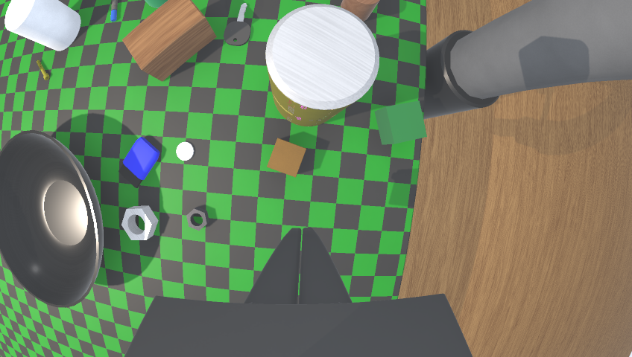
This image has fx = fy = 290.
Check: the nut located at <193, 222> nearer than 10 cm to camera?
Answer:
nope
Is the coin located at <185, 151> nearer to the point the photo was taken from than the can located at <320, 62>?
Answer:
nope
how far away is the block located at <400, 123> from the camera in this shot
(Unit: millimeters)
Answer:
250 mm
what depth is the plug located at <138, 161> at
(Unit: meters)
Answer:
0.250 m
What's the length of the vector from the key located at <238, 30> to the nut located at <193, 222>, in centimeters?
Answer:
19.5 cm
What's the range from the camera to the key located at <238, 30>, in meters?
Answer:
0.255 m
